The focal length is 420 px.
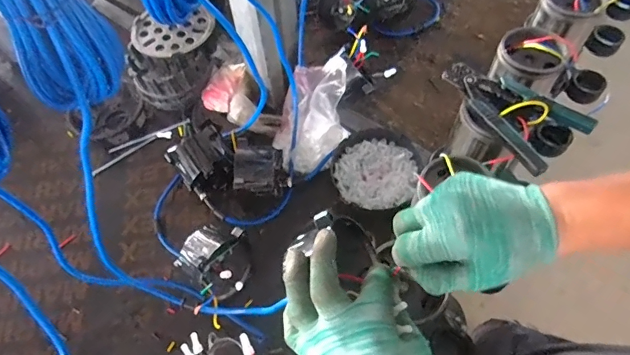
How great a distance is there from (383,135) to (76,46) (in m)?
0.474

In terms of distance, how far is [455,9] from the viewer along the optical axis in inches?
35.35

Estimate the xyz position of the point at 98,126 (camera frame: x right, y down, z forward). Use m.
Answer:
(-0.395, -0.092, 0.776)

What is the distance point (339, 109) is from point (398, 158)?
145 mm

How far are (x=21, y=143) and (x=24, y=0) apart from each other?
0.564 m

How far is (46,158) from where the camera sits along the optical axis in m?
0.768

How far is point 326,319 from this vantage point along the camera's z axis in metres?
0.332

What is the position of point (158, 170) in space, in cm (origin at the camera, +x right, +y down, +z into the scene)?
(-26.6, -1.1, 72.2)

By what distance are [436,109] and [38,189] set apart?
71.5 centimetres

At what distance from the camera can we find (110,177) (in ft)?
2.390

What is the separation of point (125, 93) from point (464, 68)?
0.600m

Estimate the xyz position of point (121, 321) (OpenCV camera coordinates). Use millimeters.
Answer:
(-280, 208, 614)

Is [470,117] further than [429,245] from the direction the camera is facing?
Yes

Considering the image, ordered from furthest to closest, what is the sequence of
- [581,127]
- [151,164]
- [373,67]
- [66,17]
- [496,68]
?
[373,67] → [151,164] → [496,68] → [581,127] → [66,17]

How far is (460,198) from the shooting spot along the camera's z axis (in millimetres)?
338

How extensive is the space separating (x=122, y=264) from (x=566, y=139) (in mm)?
708

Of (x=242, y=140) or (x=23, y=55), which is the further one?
(x=242, y=140)

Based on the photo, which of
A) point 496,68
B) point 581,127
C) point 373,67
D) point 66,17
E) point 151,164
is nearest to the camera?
point 66,17

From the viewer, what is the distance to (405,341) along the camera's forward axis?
0.341 metres

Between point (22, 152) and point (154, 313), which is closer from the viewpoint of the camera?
point (154, 313)

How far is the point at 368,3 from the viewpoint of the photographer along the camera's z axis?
869 millimetres

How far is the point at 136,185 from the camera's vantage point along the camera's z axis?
2.332ft

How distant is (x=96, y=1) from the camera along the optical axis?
3.093 feet
